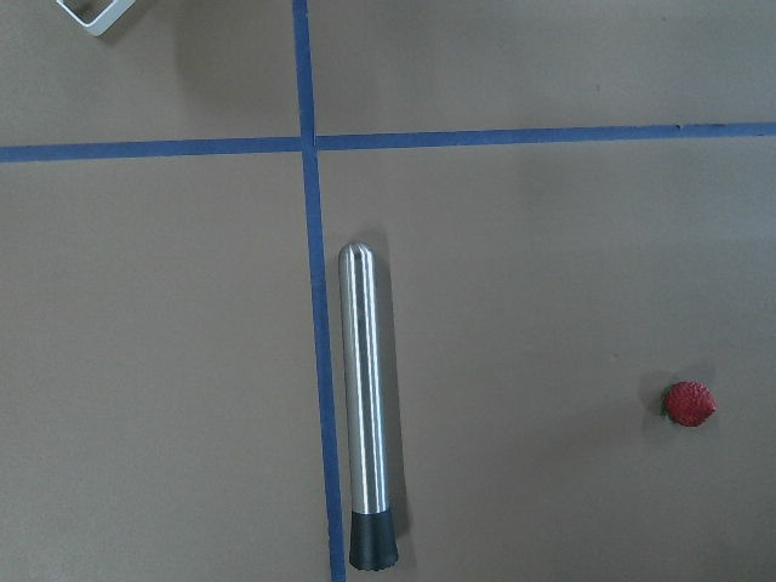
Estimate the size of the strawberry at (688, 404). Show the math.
Real size ~ 3.2 cm
Edge pixels: (688, 381), (688, 427)
Size in pixels = 427 - 381 = 46 px
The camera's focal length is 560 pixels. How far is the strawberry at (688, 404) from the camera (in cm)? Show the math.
Distance from the camera = focal length * real size / size in pixels = 560 * 3.2 / 46 = 39.0 cm
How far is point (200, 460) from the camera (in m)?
0.37
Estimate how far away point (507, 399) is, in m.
0.39
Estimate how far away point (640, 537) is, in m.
0.41
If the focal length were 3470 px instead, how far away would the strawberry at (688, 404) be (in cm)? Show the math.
Distance from the camera = focal length * real size / size in pixels = 3470 * 3.2 / 46 = 241.4 cm
